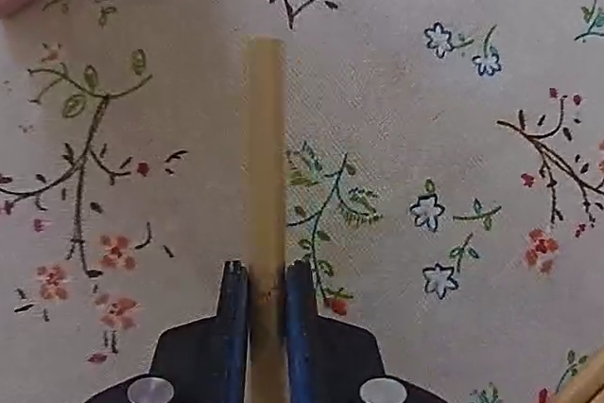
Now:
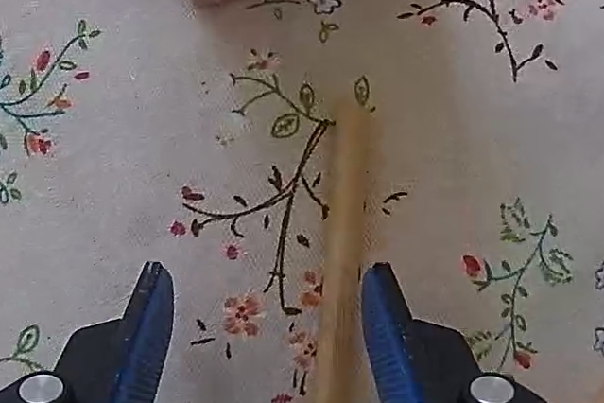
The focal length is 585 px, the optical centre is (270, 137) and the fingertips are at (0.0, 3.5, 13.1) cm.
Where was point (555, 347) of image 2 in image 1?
[374, 291]
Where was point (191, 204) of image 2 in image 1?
[3, 187]
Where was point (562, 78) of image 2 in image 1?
[346, 16]
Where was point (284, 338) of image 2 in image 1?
[90, 299]
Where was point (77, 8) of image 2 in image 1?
out of view
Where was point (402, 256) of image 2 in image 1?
[188, 213]
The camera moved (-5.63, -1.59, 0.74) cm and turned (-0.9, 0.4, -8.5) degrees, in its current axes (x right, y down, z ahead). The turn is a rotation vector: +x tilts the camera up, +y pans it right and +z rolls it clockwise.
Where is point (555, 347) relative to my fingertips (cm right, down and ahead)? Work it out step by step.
Match in image 1: (374, 291)
Lens distortion: too large to triangulate
Depth ≈ 13.5 cm
Right of the camera ≈ 7.6 cm
Down from the camera ≈ 5.6 cm
From the fingertips = (right, down, depth) - fingertips = (7.6, 5.6, 13.5) - (0.0, 3.5, 13.1) = (7.6, 2.1, 0.4) cm
Is that point where the fingertips would close? no
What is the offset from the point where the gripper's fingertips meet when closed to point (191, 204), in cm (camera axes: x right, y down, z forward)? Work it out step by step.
Match in image 1: (3, 187)
Lens distortion: too large to triangulate
Depth ≈ 14.0 cm
Right of the camera = (x - centre x) · depth / focal length = (191 - 270) · 14.0 / 585 = -1.9 cm
Down from the camera = (y - centre y) · depth / focal length = (204 - 137) · 14.0 / 585 = 1.6 cm
From the fingertips = (right, down, depth) - fingertips = (-1.9, 1.6, 14.0) - (0.0, 3.5, 13.1) = (-1.9, -1.9, 0.9) cm
Is that point where the fingertips would close? maybe
